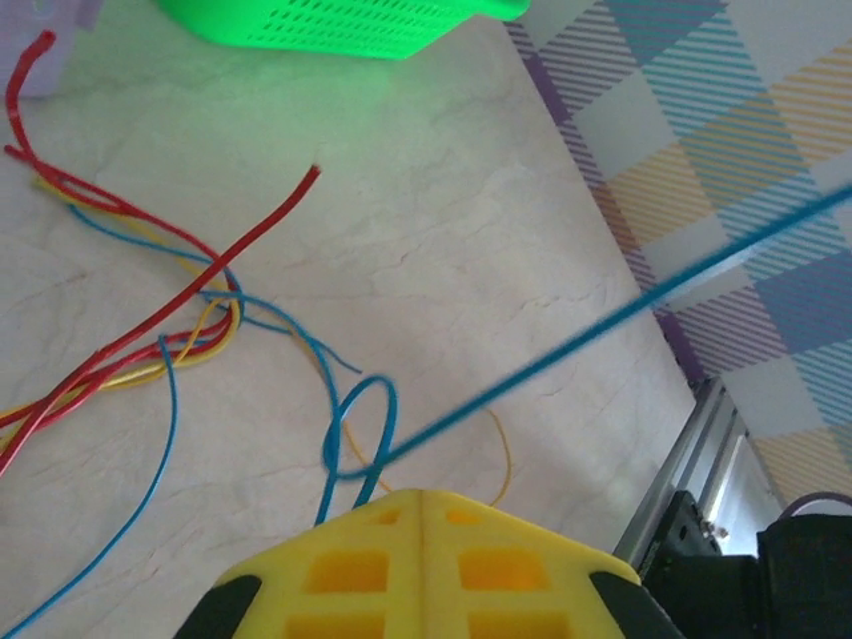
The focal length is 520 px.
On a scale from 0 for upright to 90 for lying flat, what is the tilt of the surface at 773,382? 1°.
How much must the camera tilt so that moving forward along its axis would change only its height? 47°.
